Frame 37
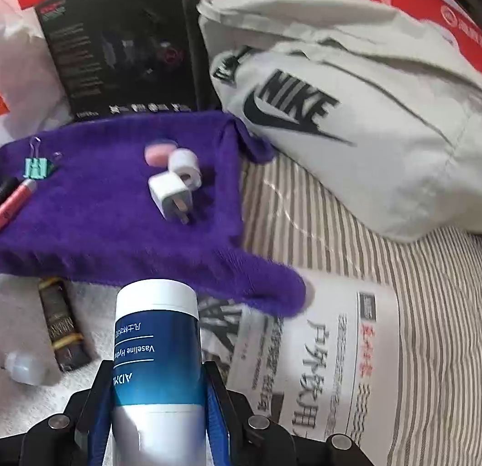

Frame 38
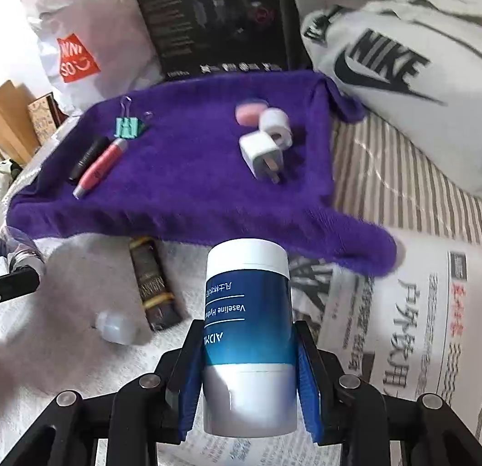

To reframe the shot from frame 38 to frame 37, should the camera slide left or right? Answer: Right
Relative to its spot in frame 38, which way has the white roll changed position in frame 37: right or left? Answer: Left
